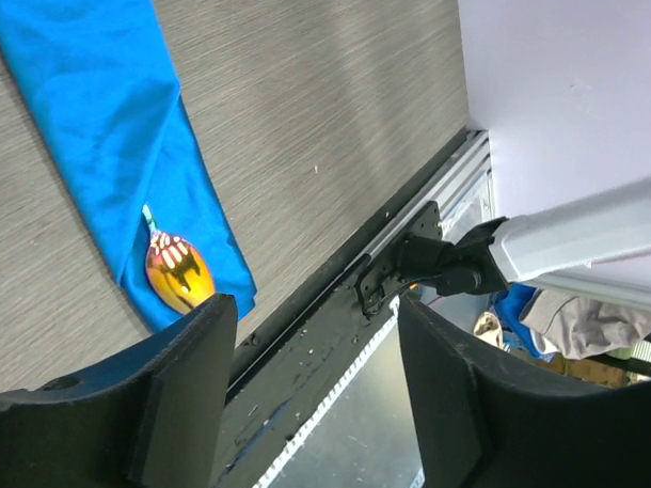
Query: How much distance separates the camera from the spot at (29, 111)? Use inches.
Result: Approximately 9.4in.
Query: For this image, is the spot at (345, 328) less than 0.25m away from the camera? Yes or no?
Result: No.
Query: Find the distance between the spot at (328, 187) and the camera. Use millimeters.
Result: 444mm.
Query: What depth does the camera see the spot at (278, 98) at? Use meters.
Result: 0.374m from the camera.
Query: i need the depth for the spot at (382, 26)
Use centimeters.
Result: I'd say 46.9cm.
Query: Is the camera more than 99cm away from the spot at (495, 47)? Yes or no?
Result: No.
